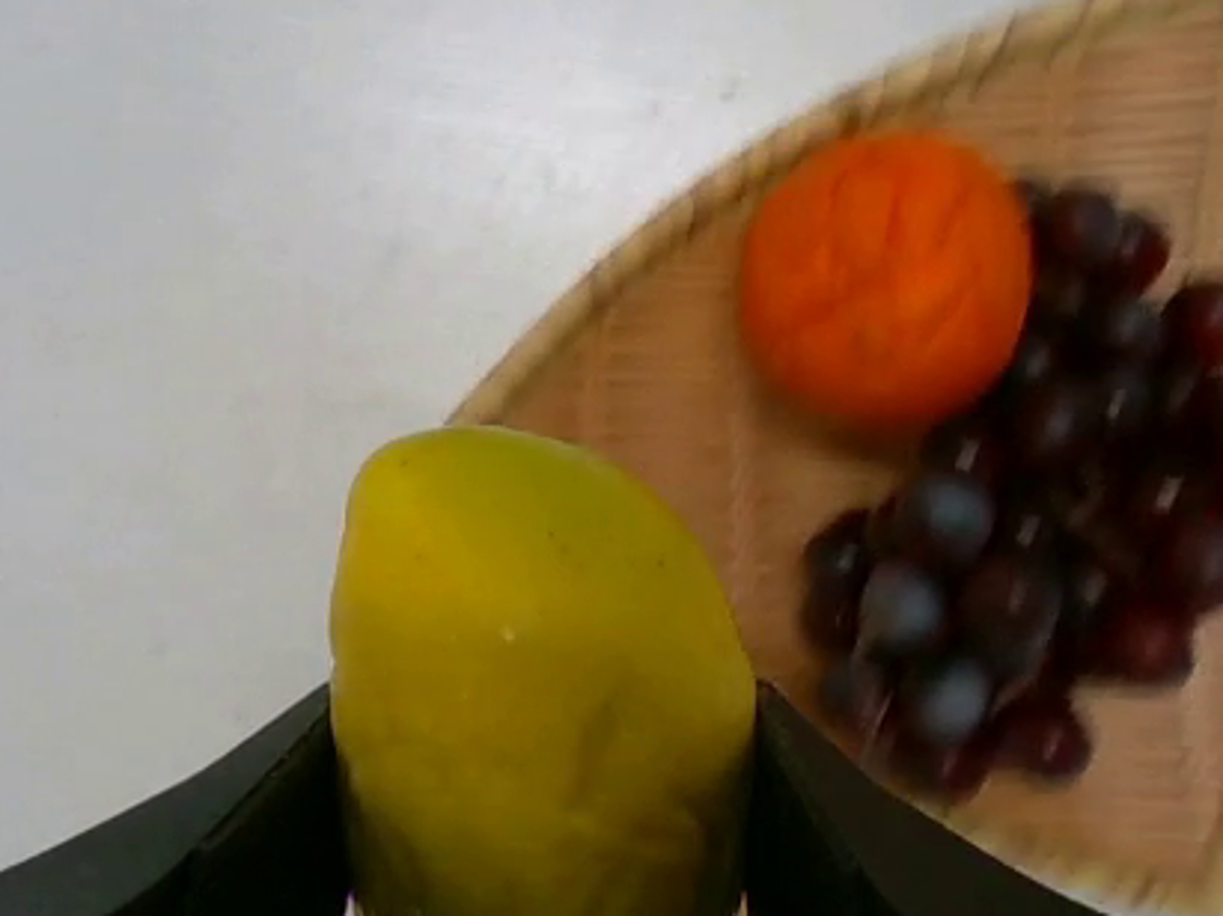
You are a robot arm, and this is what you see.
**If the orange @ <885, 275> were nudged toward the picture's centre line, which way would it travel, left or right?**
left

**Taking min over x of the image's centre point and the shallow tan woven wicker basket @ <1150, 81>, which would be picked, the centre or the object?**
the centre

